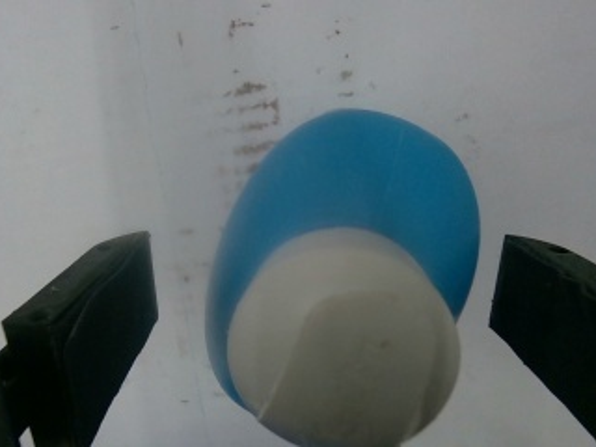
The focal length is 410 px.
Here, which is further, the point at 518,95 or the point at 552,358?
the point at 518,95

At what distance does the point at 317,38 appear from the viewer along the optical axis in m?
0.222

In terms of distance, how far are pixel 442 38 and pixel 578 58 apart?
0.231 ft

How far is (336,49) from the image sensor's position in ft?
0.731

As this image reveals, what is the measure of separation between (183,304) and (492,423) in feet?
0.716

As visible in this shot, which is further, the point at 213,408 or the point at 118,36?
the point at 213,408

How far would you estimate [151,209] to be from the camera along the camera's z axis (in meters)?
0.253

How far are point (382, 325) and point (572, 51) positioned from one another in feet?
0.782

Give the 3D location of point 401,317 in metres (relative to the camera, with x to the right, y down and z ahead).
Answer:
(0.011, 0.010, 0.045)

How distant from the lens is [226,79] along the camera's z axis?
0.758 feet

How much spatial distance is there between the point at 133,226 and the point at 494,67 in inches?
9.09

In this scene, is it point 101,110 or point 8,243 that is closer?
point 101,110

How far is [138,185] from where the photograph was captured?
250 millimetres

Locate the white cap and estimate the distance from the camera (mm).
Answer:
[343, 339], 46 mm

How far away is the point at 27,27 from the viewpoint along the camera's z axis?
9.16 inches

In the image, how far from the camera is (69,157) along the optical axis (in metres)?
0.249

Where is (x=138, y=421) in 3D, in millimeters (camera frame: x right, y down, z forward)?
(-118, 147, 292)

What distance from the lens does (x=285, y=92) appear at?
0.230 metres
